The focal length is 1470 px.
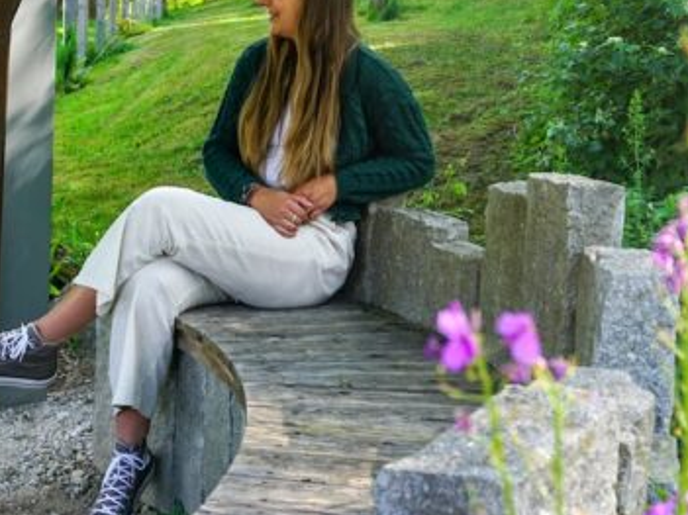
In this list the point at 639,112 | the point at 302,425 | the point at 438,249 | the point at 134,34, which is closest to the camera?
the point at 302,425

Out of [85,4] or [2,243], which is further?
[85,4]

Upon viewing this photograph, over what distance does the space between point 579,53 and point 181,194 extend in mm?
2261

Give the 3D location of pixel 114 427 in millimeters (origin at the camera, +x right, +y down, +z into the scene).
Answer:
(-662, 492, 4253)

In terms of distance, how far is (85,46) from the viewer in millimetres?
11676

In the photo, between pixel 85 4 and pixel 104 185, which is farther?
pixel 85 4

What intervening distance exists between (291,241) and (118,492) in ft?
2.73

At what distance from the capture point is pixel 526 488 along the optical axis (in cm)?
188

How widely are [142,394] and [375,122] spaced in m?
1.01

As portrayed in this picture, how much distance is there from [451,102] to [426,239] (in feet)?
11.7

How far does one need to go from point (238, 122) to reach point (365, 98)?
40 centimetres

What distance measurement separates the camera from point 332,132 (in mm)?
4161

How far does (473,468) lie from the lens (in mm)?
1961

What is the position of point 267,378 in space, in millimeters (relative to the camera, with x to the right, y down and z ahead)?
(-181, 288, 3497)

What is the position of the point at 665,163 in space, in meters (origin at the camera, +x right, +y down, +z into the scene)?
(1.22, -0.36, 5.61)

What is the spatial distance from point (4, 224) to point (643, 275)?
301cm

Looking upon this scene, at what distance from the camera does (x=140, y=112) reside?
9.37 metres

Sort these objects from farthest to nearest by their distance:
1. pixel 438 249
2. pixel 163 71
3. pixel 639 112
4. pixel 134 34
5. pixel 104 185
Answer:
pixel 134 34, pixel 163 71, pixel 104 185, pixel 639 112, pixel 438 249

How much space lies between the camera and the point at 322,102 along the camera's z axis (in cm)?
418

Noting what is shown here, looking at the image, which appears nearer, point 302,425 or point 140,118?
point 302,425

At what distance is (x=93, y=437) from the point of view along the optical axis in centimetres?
496

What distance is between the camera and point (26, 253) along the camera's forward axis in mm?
5289

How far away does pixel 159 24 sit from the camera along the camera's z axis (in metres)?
14.9
